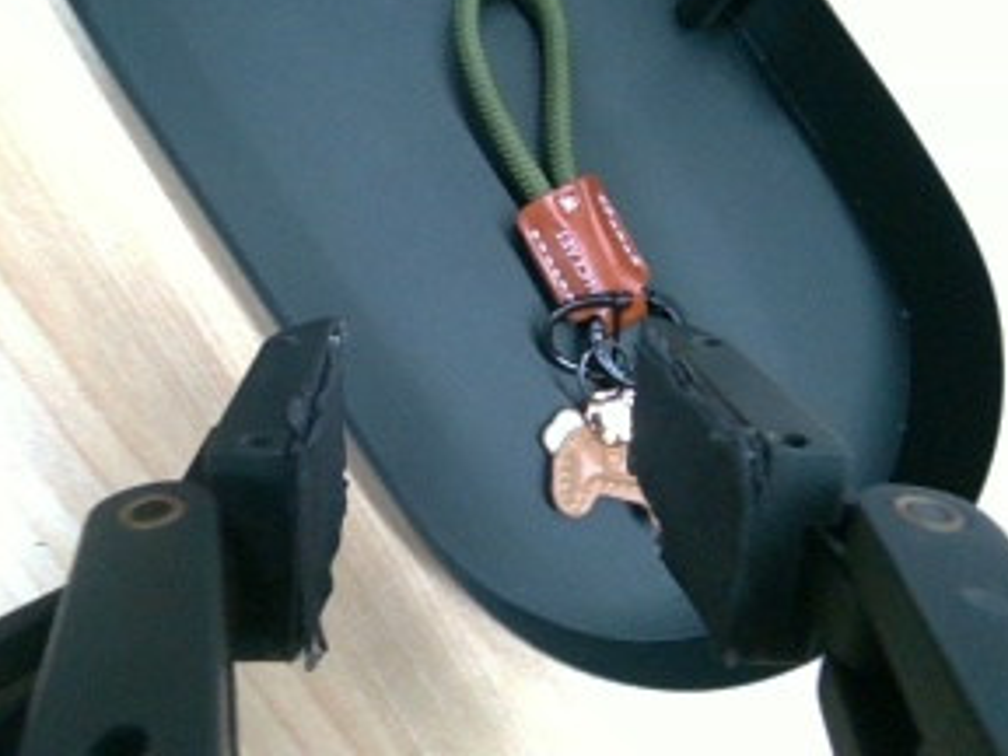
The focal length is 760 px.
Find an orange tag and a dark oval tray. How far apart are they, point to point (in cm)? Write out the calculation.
Orange tag: at (572, 232), depth ≈ 19.6 cm
Dark oval tray: at (264, 22), depth ≈ 20.3 cm
Gap in the image plane ≈ 9.9 cm
Depth gap = 20.3 - 19.6 = 0.7 cm
Straight-line distance = √(gap in the image plane² + depth gap²) = √(9.9² + 0.7²) = 9.9 cm
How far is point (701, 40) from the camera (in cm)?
21.2
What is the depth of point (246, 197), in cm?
20.0
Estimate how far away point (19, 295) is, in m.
0.193
